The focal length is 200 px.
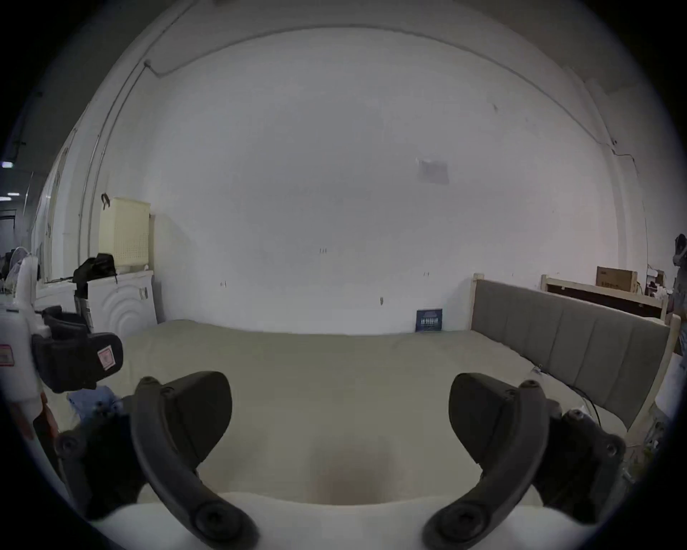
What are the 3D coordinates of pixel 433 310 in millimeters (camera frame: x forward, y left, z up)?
(1147, -548, -216)

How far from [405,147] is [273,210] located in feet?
2.900

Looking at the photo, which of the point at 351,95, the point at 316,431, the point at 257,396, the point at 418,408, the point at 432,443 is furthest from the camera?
the point at 351,95

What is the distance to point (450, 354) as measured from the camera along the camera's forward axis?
0.775 metres

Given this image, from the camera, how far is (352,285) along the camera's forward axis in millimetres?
1128

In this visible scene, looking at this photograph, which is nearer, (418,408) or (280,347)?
(418,408)

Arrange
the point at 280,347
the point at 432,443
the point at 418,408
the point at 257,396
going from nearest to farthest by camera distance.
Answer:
1. the point at 432,443
2. the point at 418,408
3. the point at 257,396
4. the point at 280,347

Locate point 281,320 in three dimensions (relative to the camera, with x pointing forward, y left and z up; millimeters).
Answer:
(1137, 365, -262)

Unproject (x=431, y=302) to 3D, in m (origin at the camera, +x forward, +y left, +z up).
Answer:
(1.143, -0.529, -0.159)

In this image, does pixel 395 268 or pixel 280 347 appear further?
pixel 395 268

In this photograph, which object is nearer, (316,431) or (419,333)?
(316,431)

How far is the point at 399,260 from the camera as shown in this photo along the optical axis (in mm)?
1120

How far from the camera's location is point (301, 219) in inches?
42.90

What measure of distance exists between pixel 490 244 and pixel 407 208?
632 mm

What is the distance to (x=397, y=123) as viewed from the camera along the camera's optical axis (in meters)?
1.031

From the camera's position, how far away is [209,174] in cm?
104.4

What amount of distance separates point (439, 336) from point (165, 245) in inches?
74.66

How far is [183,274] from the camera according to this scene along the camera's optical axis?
1108 millimetres

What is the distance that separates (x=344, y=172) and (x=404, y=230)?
18.64 inches

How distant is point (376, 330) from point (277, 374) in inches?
25.77

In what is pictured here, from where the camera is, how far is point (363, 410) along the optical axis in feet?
1.601

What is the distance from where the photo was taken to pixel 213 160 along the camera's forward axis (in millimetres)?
1033

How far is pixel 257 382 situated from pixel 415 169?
1325mm
